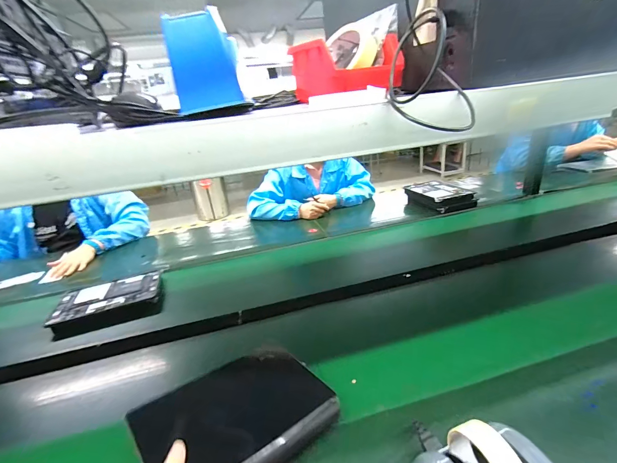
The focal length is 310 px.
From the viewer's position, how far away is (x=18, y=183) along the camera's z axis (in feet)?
0.836

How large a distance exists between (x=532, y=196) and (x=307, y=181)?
3.055ft

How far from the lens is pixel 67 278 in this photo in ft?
3.441

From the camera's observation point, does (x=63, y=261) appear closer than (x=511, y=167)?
Yes

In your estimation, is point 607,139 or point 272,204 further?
point 607,139

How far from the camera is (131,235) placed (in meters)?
1.263

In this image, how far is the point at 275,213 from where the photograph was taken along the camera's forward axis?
130.7cm

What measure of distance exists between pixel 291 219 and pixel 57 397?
0.890 m

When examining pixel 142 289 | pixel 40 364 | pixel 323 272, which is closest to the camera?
pixel 40 364

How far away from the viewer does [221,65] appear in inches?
12.93

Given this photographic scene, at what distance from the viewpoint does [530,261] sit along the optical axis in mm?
865

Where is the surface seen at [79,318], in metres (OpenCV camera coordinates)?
(-0.577, 0.220, 0.782)

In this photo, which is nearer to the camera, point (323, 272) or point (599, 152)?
point (323, 272)

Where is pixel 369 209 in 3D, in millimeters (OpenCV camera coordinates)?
(284, -103, 1451)

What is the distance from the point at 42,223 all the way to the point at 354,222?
1.323 meters

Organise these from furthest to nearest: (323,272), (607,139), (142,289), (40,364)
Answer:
1. (607,139)
2. (323,272)
3. (142,289)
4. (40,364)

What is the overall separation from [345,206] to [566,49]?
3.425 ft

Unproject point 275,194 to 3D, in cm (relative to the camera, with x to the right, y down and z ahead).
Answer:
(-14.1, -15.8, 132.5)

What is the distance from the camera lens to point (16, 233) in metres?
1.279

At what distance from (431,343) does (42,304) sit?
1.136 m

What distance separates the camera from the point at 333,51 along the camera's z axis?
18.20 inches

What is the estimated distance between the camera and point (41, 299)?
98.4cm

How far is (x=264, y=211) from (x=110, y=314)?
2.236 feet
